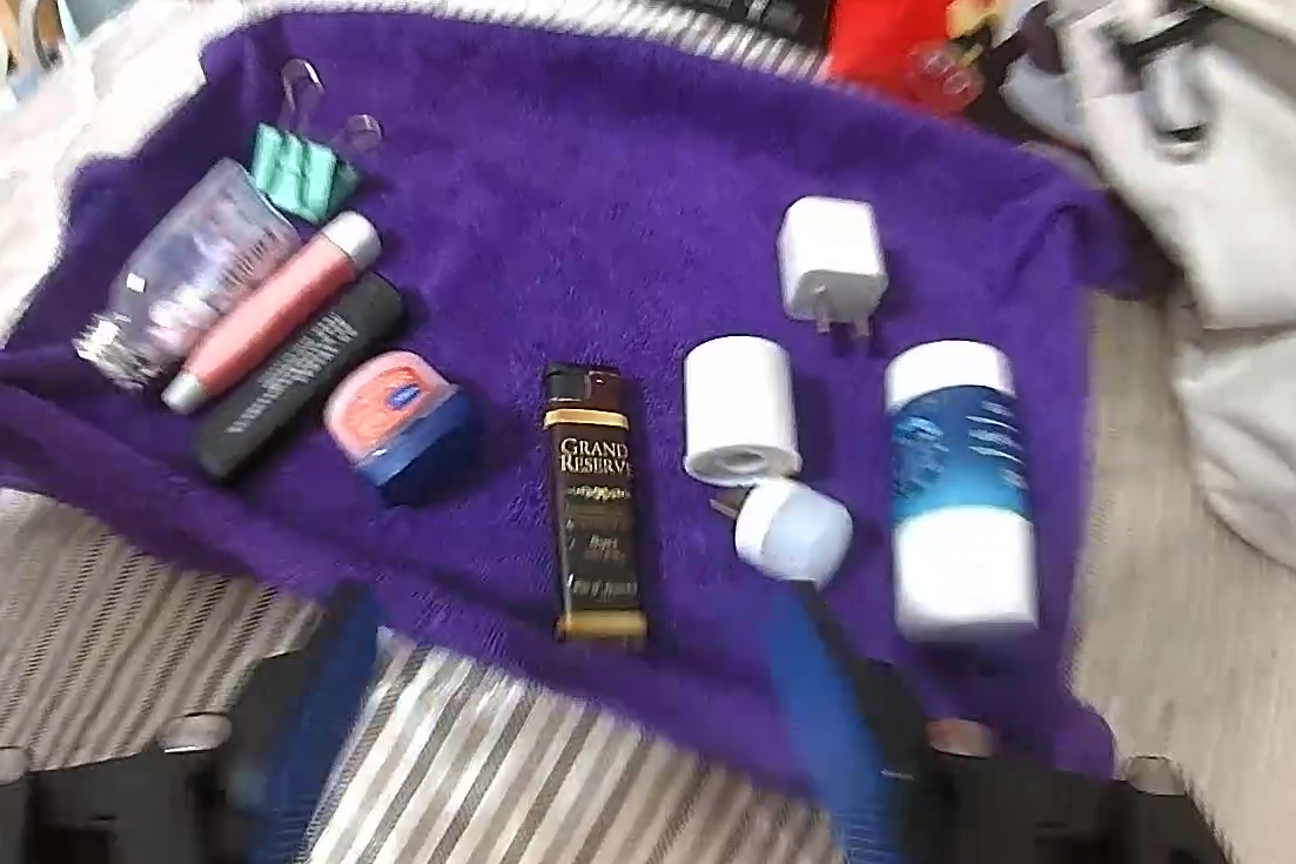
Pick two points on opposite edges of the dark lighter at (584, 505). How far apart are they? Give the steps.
Actual span ≈ 2.2 cm
Opposite edges: (550, 508), (636, 502)
Span in pixels = √((636 - 550)² + (508 - 502)²) = 86 px
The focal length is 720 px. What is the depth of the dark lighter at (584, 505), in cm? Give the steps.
Depth = focal length × actual span / span in pixels = 720 × 2.2 / 86 = 18.4 cm
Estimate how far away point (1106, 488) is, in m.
0.194
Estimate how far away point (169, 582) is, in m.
0.191
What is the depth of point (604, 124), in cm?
25.7
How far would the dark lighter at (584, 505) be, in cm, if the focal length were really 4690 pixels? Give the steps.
Depth = focal length × actual span / span in pixels = 4690 × 2.2 / 86 = 120.0 cm
